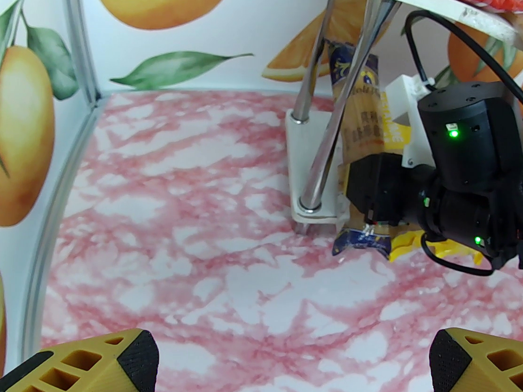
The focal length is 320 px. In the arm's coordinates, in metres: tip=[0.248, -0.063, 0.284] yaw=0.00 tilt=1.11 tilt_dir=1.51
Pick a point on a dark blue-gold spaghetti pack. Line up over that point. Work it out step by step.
Dark blue-gold spaghetti pack: at (364, 109)
Spot straight below the gripper: (247, 381)
Gap right in the image ≈ 0.116 m
Gap up in the image ≈ 0.270 m
Image right, in the arm's axes = (cos(yaw), sin(yaw)) = (cos(0.00), sin(0.00)) = (1.000, 0.000)
Image up, in the arm's axes = (-sin(yaw), cos(yaw)) = (0.000, 1.000)
Move = gap right * image right + gap up * image up = 0.116 * (1.000, 0.000) + 0.270 * (0.000, 1.000) = (0.116, 0.270) m
Goal = tip + move = (0.248, -0.063) + (0.116, 0.270) = (0.364, 0.207) m
Length of the move = sqrt(0.116^2 + 0.270^2) = 0.294 m
Lined up before moving (within 0.02 m)? 0.294 >= 0.02, so no
